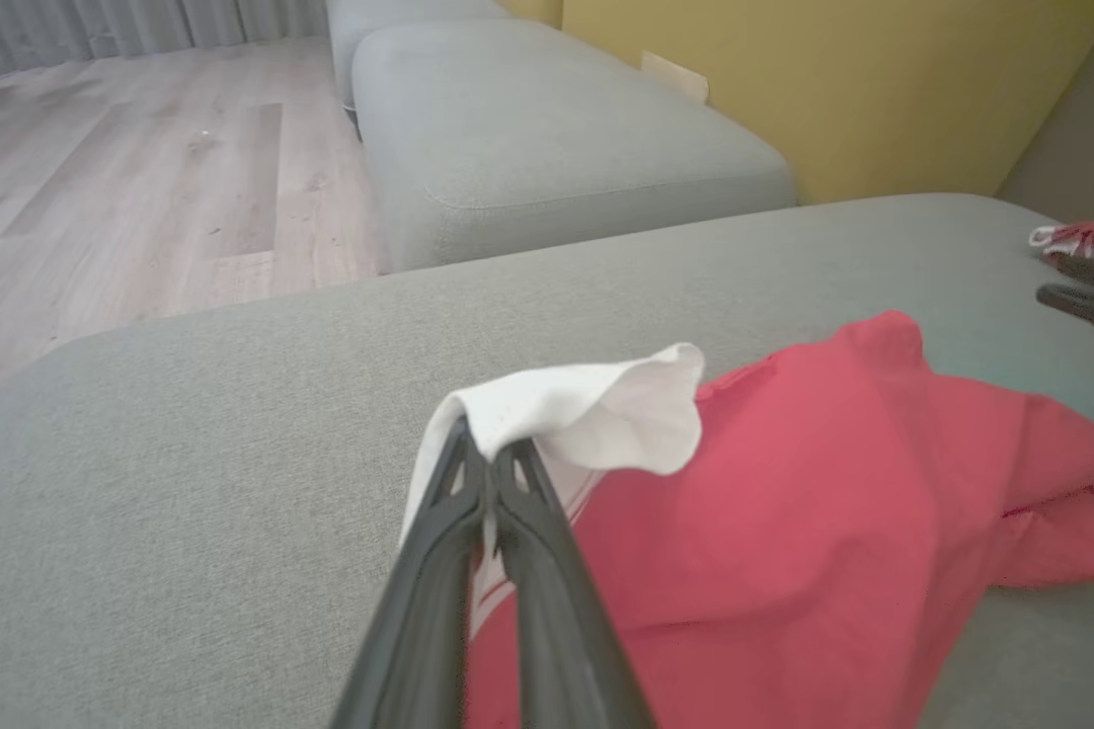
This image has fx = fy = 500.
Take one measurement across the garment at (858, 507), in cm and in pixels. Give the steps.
Physical span ~ 16.0 cm
Endpoints: (786, 350), (936, 675)
Apparent span = sqrt((936 - 786)**2 + (675 - 350)**2) = 358 px
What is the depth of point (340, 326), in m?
0.370
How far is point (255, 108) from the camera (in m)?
1.958
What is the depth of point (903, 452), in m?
0.204
